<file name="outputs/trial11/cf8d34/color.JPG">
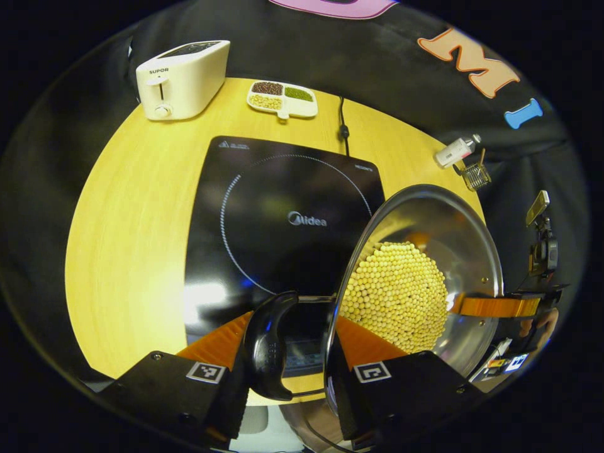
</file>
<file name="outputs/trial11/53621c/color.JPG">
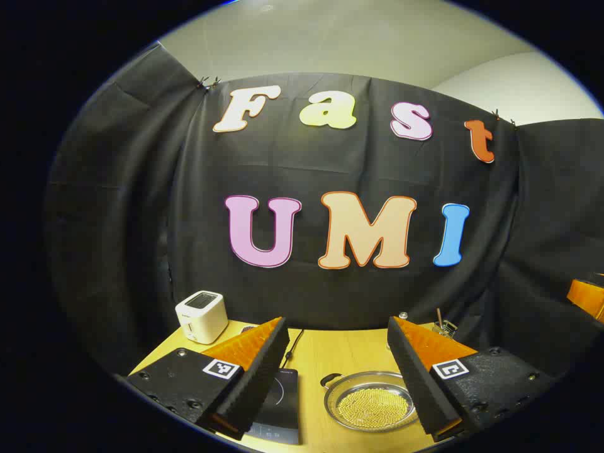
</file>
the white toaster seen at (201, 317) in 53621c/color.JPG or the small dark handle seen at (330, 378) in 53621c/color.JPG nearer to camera The small dark handle
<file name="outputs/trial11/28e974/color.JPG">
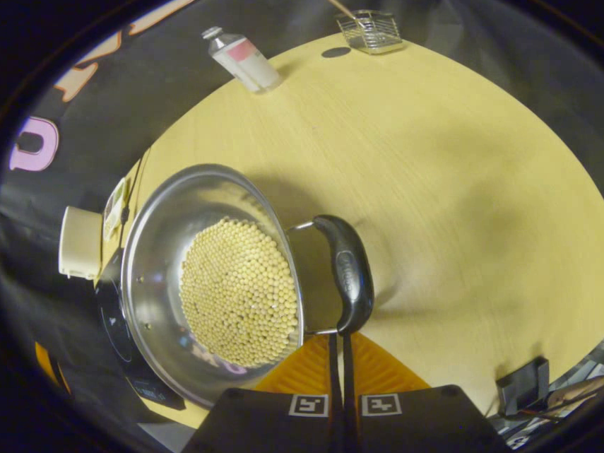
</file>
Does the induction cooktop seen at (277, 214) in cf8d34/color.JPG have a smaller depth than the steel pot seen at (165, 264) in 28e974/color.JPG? Yes
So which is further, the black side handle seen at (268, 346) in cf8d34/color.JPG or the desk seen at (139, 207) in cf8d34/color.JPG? The desk
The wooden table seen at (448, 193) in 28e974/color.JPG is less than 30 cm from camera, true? Yes
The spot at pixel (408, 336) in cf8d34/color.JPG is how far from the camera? 17.3 cm
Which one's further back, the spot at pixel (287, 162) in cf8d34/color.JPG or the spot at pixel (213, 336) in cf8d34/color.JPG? The spot at pixel (287, 162) in cf8d34/color.JPG
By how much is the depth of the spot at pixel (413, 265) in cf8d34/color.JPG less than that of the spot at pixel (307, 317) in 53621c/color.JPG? 50.8 cm
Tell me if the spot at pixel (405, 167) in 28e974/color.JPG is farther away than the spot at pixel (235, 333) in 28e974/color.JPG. No
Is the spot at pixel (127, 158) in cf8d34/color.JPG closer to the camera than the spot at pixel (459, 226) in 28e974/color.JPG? No
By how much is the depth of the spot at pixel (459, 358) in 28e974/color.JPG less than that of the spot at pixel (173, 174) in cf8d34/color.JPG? 11.6 cm
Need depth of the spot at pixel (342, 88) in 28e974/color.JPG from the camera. 25.1 cm
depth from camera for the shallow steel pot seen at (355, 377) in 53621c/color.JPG 35.4 cm
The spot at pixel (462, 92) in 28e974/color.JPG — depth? 17.9 cm
